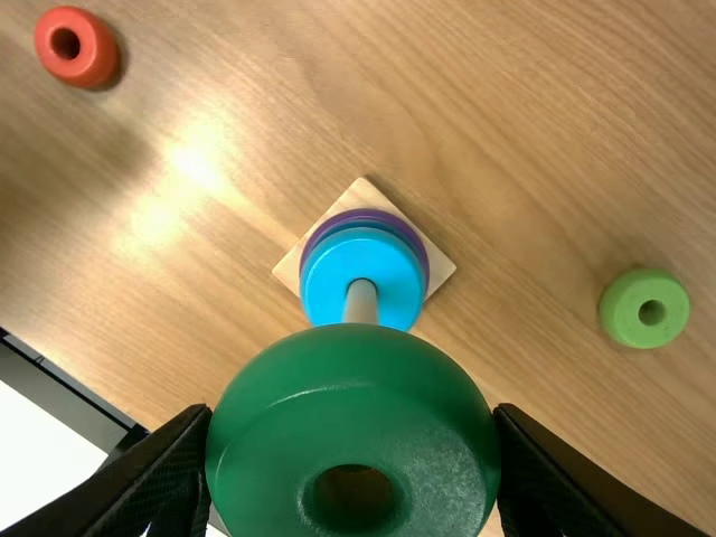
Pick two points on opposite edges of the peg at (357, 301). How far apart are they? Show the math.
Actual span ≈ 1.3 cm
Endpoints: (346, 301), (377, 301)
Span in the image = 377 − 346 = 31 px
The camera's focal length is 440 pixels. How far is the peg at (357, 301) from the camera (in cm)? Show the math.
Depth = focal length × actual span / span in the image = 440 × 1.3 / 31 = 18.5 cm
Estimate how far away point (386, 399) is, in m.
0.073
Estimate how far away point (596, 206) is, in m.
0.280
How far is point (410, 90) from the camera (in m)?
0.268
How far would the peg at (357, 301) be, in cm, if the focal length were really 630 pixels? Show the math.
Depth = focal length × actual span / span in the image = 630 × 1.3 / 31 = 26.4 cm
